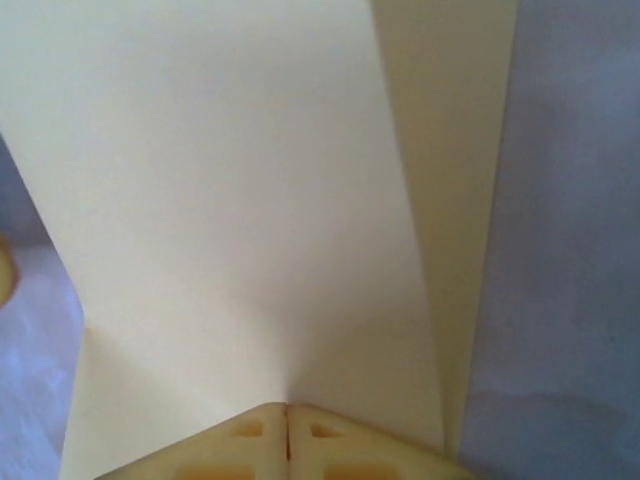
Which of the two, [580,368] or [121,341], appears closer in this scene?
[580,368]

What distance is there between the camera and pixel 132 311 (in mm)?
118

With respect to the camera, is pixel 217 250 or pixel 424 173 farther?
pixel 217 250

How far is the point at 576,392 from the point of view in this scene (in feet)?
0.212

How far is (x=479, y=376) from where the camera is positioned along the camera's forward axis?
0.235ft

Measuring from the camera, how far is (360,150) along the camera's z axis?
0.237ft

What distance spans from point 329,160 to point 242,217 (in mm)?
22

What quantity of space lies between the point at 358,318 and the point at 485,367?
0.76 inches

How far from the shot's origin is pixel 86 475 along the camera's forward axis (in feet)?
0.494

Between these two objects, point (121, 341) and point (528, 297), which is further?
point (121, 341)

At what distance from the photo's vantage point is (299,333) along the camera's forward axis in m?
0.087

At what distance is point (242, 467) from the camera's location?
0.070 meters

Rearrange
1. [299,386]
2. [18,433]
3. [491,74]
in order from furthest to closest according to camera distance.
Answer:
[18,433] > [299,386] > [491,74]

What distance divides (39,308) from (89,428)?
0.039 meters

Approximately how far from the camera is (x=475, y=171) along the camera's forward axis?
6.5cm

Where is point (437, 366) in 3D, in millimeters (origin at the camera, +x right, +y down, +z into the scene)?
(17, 18, 74)

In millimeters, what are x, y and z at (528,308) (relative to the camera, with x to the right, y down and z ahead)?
(26, 9, 66)

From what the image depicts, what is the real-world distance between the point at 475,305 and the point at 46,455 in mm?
163

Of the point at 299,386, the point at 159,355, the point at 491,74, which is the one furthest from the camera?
the point at 159,355

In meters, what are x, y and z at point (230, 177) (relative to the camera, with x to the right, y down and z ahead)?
(-0.016, -0.011, 0.089)

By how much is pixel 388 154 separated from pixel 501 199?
0.62 inches

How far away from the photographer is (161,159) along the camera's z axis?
99 millimetres

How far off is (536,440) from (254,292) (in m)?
0.049
